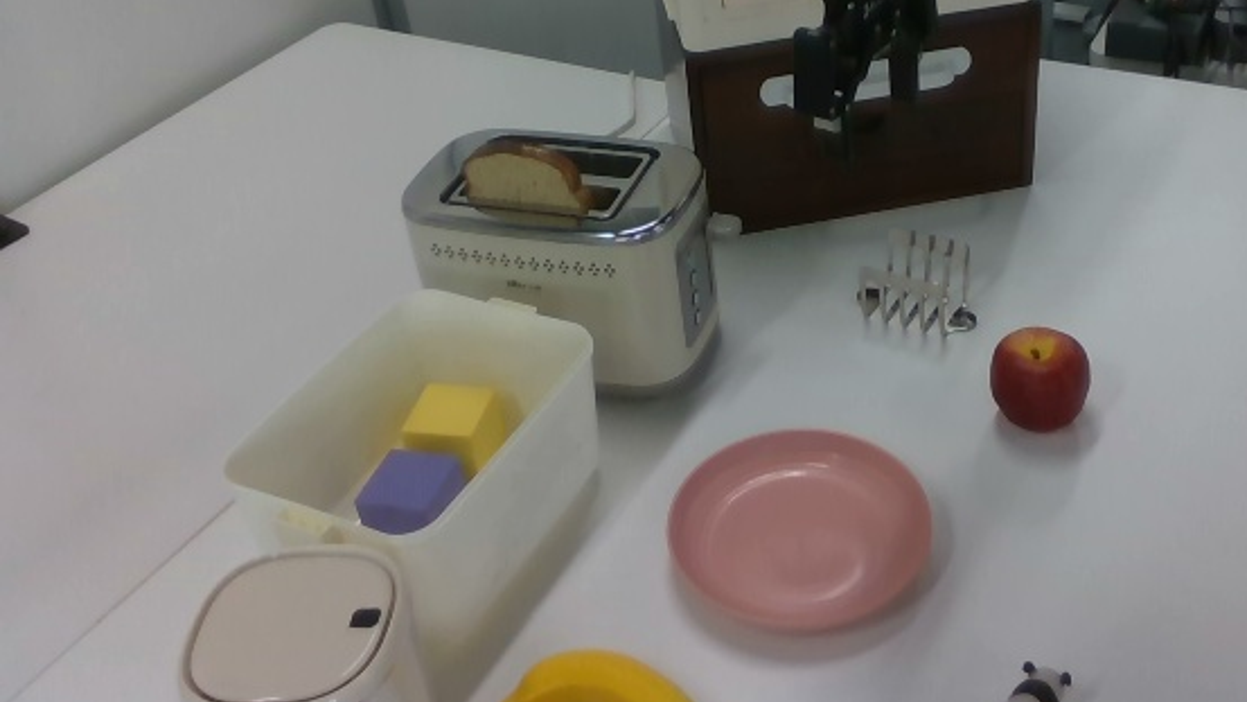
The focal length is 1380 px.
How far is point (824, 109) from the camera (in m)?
0.909
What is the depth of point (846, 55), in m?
0.935
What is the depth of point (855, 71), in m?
0.922
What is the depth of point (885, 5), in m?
0.937
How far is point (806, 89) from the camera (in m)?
0.919
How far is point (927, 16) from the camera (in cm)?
99.0
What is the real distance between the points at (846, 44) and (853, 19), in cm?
1.8
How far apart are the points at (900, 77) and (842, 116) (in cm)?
9.5
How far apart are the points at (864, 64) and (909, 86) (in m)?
0.096
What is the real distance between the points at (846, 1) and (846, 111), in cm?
7.7
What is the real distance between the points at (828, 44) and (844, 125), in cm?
7.2
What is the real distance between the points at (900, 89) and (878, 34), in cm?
10.0
